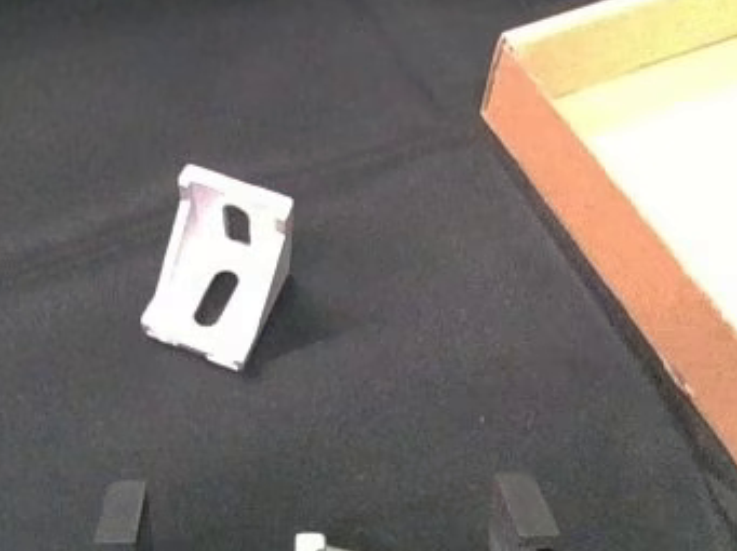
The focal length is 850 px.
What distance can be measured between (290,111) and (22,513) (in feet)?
0.555

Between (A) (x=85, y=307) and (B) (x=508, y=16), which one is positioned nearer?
(A) (x=85, y=307)

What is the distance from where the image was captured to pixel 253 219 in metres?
0.253

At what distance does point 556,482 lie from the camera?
0.257m

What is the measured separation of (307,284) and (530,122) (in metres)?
0.094

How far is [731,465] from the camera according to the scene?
26.4cm

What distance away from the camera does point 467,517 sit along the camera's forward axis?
0.816 feet

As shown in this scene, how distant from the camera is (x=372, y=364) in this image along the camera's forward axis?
0.270 metres

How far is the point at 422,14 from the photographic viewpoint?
13.91 inches

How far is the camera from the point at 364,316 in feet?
0.912

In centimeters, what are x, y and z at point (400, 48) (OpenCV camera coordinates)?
(1.3, -9.2, 34.2)

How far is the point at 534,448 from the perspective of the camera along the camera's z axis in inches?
10.29

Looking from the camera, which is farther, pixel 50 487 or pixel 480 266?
pixel 480 266

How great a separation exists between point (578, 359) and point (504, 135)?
88mm

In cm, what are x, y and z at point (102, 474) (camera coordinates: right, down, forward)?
(-7.7, 5.8, 24.3)

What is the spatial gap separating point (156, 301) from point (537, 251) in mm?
128

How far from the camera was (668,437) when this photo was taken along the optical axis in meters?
0.267

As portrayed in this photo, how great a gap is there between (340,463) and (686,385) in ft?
0.351

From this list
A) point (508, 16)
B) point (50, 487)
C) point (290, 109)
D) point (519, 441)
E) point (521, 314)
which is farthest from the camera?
point (508, 16)

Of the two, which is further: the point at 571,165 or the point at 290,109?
the point at 290,109

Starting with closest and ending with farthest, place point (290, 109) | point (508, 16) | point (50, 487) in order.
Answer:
point (50, 487)
point (290, 109)
point (508, 16)

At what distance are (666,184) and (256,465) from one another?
0.177 metres

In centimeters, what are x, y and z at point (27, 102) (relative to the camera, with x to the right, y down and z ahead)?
(-13.0, -6.6, 30.9)
